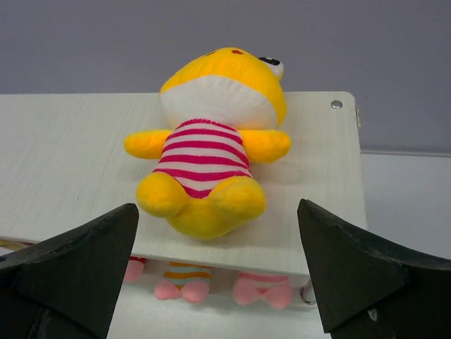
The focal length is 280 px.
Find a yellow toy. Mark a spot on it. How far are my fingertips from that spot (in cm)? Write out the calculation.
Where the fingertips would meet: at (217, 207), depth ≈ 14.9 cm
Yellow toy: at (224, 105), depth ≈ 22.0 cm
Forward = object depth − fingertip depth = 22.0 − 14.9 = 7.1 cm
Right of the fingertips ≈ 0.3 cm
Down from the fingertips ≈ -7.1 cm
Distance = √(forward² + right² + down²) = √(7.1² + 0.3² + (-7.1)²) = 10.0 cm
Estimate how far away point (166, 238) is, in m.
0.252
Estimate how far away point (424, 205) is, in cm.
56.9
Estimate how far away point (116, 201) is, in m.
0.278
